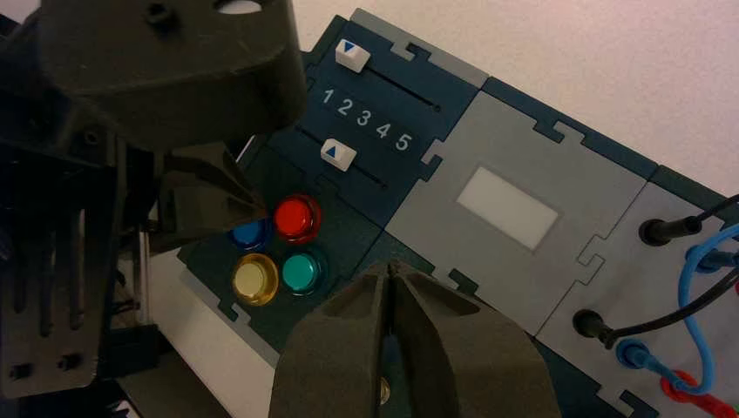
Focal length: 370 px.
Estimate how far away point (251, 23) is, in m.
0.07
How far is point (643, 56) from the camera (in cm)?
20.8
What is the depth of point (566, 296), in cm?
18.8
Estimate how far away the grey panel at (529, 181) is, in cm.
19.8
